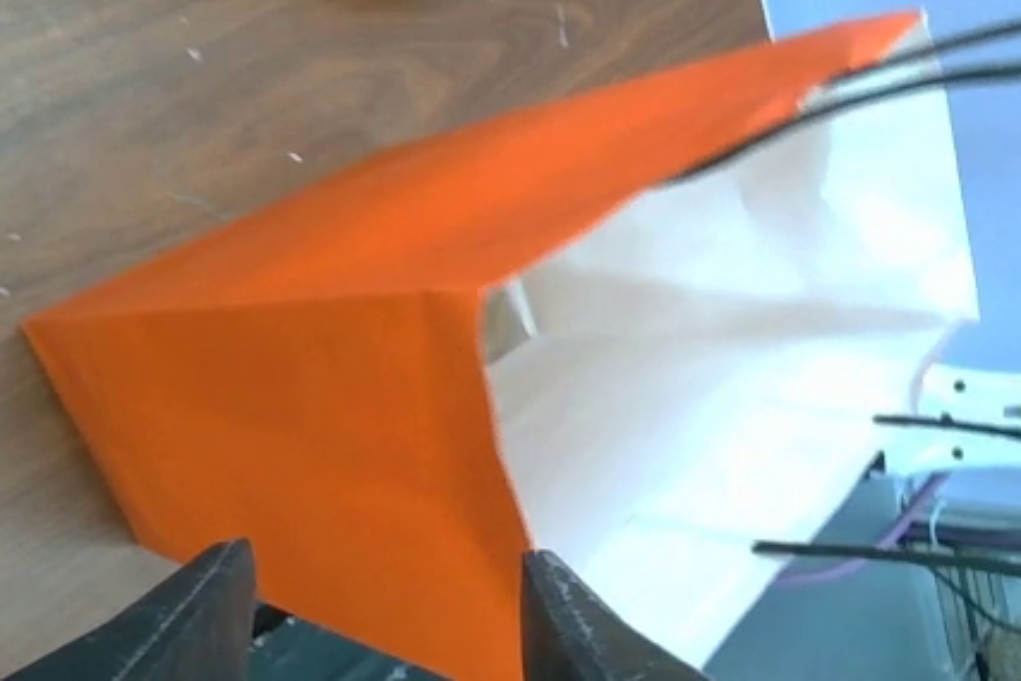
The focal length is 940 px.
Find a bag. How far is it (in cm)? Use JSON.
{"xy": [288, 382], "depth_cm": 24.7}
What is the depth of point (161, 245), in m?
0.412
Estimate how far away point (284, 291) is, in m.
0.242
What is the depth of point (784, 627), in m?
0.725
